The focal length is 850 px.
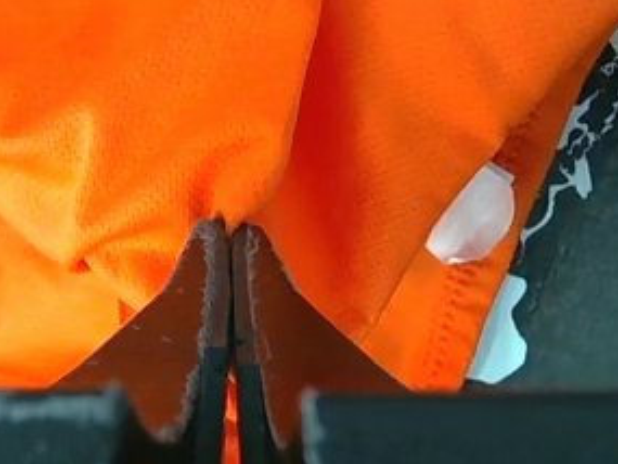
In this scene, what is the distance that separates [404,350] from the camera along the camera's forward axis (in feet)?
0.737

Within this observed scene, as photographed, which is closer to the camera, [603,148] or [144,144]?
[144,144]

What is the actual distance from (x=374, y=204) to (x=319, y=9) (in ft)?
0.147

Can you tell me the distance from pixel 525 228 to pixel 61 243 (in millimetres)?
115

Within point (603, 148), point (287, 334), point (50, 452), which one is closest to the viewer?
point (50, 452)

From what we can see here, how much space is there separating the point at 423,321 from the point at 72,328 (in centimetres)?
9.2

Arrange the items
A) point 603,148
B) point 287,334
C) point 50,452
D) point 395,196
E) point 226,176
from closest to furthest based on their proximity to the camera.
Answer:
point 50,452 → point 287,334 → point 226,176 → point 395,196 → point 603,148

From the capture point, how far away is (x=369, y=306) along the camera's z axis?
0.611ft

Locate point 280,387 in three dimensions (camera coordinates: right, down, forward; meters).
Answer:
(-0.003, 0.014, 0.081)

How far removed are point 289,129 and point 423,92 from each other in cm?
3.5

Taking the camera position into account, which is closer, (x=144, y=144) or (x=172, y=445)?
(x=172, y=445)

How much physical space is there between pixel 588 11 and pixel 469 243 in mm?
58

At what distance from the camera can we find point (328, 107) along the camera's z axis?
0.185m

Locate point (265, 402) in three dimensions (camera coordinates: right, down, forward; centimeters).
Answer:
(-0.4, 1.5, 7.7)

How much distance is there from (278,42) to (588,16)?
0.213 feet

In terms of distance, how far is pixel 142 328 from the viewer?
0.098 metres

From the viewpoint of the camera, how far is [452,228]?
201 millimetres

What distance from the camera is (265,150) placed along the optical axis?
16.3cm

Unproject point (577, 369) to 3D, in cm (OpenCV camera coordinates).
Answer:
(6.9, 3.5, 22.9)

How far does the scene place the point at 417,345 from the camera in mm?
224

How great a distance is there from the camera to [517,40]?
0.587 ft

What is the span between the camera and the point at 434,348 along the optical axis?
22.4 cm

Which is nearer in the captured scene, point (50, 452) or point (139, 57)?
point (50, 452)
